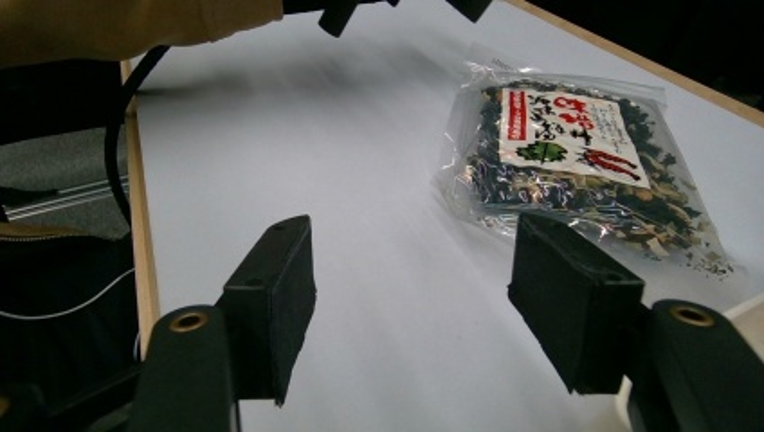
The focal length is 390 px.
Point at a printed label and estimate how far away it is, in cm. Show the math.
Location: (563, 128)
Edges: (502, 122), (633, 145)
Size in the image = sqrt((633 - 502)^2 + (145 - 122)^2) = 133 px
Physical size: about 9.9 cm
Distance = focal length * physical size / size in the image = 390 * 9.9 / 133 = 29.0 cm
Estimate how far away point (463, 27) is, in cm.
49.9
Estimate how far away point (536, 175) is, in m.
0.262
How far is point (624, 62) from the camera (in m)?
0.446
